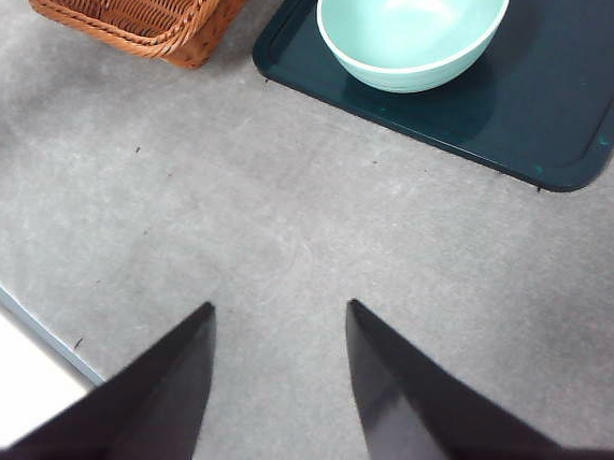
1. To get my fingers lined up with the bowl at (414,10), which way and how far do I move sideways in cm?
10.2 right
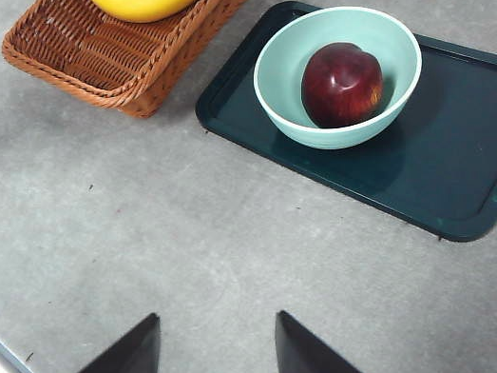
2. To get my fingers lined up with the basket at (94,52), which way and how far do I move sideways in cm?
13.3 left
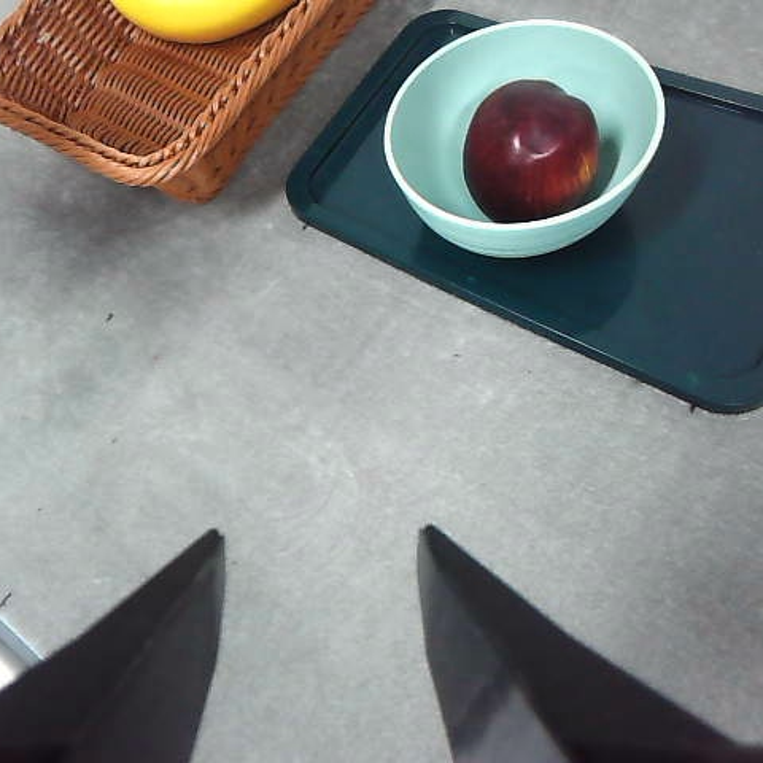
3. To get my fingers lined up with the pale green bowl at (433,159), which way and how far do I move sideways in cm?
5.8 right
